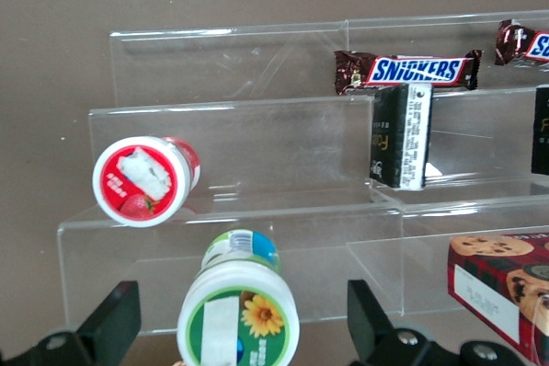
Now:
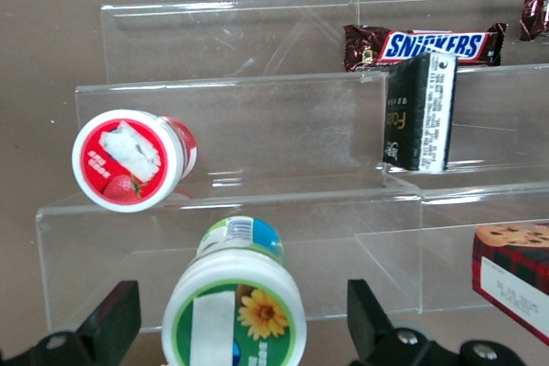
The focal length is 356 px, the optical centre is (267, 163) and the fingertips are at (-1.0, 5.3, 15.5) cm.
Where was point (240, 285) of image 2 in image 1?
[243, 291]
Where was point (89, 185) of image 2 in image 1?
[108, 203]
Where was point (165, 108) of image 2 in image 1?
[171, 129]
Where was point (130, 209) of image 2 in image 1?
[143, 224]
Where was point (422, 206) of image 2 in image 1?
[403, 219]
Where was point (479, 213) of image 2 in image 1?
[454, 224]
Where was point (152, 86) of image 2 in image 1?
[159, 109]
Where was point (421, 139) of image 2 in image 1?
[402, 159]
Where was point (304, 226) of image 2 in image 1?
[298, 238]
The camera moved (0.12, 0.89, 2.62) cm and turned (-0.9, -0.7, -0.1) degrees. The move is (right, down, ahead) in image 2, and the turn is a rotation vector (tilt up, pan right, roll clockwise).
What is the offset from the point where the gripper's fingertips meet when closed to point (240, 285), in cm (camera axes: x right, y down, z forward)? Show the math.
In image 1: (243, 291)
Lens distortion: small
Corrected for the turn = (243, 291) rotated by (0.9, 0.7, 0.1) degrees = (247, 285)
Shift in x = 247 - 240 = 7 px, too small to triangulate
Depth by eye ≈ 13.1 cm
Right of the camera = (x - centre x) * depth / focal length = (240 - 267) * 13.1 / 356 = -1.0 cm
Down from the camera = (y - centre y) * depth / focal length = (285 - 163) * 13.1 / 356 = 4.5 cm
Offset = (right, down, depth) - fingertips = (-1.0, 4.5, 13.1) - (-1.0, 5.3, 15.5) = (0.0, -0.8, -2.4) cm
Would closing now pinch that exact spot? maybe
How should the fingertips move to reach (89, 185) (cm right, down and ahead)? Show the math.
In image 1: (108, 203)
Lens distortion: small
Corrected for the turn = (108, 203) rotated by (0.9, 0.7, 0.1) degrees = (113, 197)
Shift in x = 113 - 89 = 24 px
Pixels from centre = 113 - 267 = -154 px
Depth = (focal length * move right - pixels from centre * move ahead) / shift = (356 * 0.12 - (-154) * 2.62) / 24 = (42.72 - (-403.48)) / 24 = 446.2 / 24 = 18.6 cm
Right of the camera = (x - centre x) * depth / focal length = (89 - 267) * 18.6 / 356 = -9.3 cm
Down from the camera = (y - centre y) * depth / focal length = (185 - 163) * 18.6 / 356 = 1.1 cm
Offset = (right, down, depth) - fingertips = (-9.3, 1.1, 18.6) - (-1.0, 5.3, 15.5) = (-8.3, -4.2, 3.1) cm
Would closing now pinch that exact spot? no
